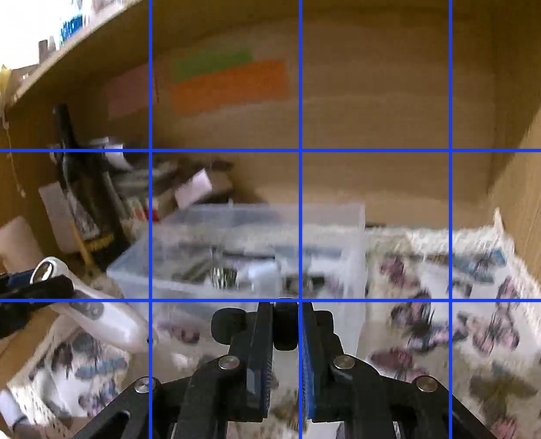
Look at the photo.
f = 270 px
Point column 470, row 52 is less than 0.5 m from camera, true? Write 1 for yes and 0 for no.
1
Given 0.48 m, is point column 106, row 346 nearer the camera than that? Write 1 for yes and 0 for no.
1
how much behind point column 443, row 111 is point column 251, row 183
about 0.153 m
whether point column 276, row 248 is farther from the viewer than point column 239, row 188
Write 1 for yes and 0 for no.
0
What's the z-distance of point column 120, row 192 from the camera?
about 0.392 m
